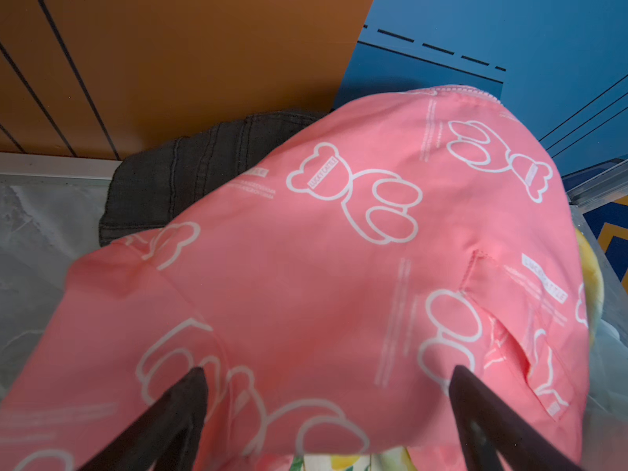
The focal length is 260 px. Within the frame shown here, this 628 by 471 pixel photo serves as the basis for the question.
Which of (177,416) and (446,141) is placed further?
(446,141)

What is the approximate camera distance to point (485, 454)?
7.5 cm

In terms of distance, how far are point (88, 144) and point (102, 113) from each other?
0.135 feet

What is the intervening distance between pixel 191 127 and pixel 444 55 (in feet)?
0.837

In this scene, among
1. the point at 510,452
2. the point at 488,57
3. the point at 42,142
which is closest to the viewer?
the point at 510,452

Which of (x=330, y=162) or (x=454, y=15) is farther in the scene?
(x=454, y=15)

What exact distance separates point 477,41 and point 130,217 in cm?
33.1

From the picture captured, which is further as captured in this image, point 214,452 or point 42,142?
point 42,142

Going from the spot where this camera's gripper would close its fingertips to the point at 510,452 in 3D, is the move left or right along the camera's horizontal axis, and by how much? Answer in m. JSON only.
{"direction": "right", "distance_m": 0.042}

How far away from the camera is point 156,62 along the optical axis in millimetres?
224

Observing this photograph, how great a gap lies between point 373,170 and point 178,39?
0.605 ft

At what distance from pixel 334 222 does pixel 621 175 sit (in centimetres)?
63.1

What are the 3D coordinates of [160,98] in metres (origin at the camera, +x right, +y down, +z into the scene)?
(-0.138, -0.117, 0.249)

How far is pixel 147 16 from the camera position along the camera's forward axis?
7.67 inches

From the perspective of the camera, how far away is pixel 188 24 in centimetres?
20.1

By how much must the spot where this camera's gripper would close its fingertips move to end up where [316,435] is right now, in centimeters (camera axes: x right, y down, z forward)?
(-0.5, 1.7, 0.1)

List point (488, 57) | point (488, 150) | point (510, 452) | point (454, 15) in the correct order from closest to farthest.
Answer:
point (510, 452)
point (488, 150)
point (454, 15)
point (488, 57)

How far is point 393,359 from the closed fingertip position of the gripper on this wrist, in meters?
0.028

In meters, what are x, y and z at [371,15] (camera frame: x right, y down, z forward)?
(0.046, -0.161, 0.201)

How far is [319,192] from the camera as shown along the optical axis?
5.59 inches

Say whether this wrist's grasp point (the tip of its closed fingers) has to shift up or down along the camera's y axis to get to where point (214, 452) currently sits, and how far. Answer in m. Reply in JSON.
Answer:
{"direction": "down", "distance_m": 0.023}

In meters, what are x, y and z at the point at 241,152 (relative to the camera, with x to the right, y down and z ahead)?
(-0.065, -0.071, 0.245)

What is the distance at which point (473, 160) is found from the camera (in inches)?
6.11

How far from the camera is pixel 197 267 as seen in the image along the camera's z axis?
0.125m

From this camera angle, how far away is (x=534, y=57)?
0.773 ft

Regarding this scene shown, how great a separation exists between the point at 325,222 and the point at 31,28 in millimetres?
242

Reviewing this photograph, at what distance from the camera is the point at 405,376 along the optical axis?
103 millimetres
